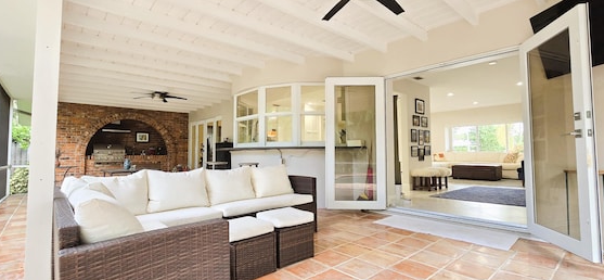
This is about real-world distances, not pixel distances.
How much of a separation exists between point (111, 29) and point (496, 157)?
447 inches

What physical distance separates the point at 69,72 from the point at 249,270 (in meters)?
5.48

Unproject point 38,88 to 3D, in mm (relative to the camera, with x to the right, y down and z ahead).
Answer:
(-1507, -294, 1573)

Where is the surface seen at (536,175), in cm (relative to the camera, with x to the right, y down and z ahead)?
(249, 38, 300)

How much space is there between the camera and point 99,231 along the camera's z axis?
131cm

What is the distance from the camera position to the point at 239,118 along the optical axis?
604cm

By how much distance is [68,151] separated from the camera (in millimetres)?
8117

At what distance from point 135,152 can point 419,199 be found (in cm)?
907

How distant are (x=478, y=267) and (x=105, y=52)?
5.66 metres

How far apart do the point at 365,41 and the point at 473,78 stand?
3.69 meters

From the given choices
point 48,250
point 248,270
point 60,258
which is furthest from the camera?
point 248,270

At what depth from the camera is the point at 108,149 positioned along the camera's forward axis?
898cm

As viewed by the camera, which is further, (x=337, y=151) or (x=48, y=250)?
(x=337, y=151)

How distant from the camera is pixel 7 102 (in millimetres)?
5822

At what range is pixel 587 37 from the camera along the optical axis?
2.22 meters

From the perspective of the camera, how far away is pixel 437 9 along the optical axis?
343cm

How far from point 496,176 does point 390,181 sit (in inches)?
231

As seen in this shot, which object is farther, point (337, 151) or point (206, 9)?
point (337, 151)

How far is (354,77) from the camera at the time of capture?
4.47 m

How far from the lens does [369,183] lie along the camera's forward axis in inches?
175

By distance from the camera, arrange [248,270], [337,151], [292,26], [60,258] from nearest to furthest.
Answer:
[60,258] < [248,270] < [292,26] < [337,151]

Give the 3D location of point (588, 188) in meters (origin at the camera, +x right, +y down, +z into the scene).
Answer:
(2.21, 0.37, 2.18)
